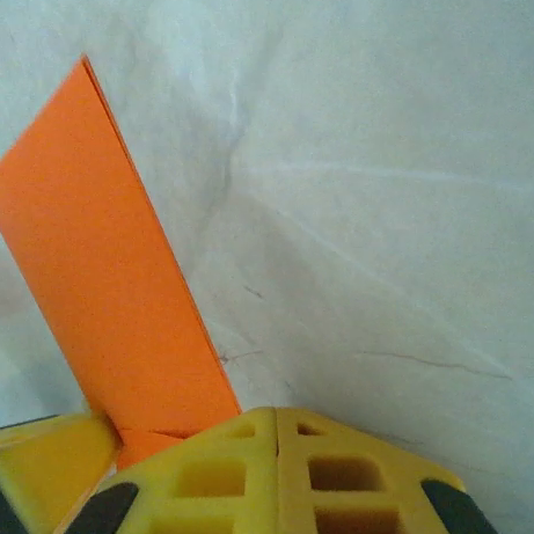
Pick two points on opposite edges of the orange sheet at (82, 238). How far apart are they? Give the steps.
Actual size: about 10.0 cm
Endpoints: (32, 123), (169, 434)
Apparent size = sqrt((169 - 32)^2 + (434 - 123)^2) = 340 px
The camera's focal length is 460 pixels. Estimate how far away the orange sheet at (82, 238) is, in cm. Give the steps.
Distance = focal length * actual size / apparent size = 460 * 10.0 / 340 = 13.5 cm
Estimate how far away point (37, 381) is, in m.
0.219
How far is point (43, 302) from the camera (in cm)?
17.4
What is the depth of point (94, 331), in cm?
15.1
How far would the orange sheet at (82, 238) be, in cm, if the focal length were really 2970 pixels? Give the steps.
Distance = focal length * actual size / apparent size = 2970 * 10.0 / 340 = 87.4 cm
